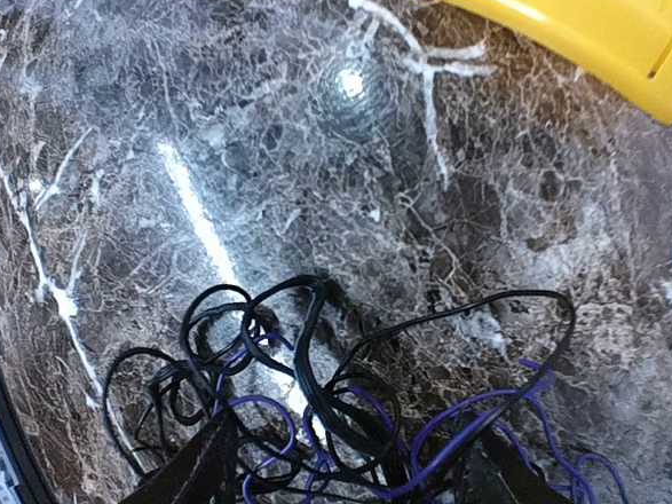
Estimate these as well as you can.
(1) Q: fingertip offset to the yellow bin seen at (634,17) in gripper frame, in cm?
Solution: Right: 8.2 cm, then up: 10.7 cm, then forward: 3.4 cm
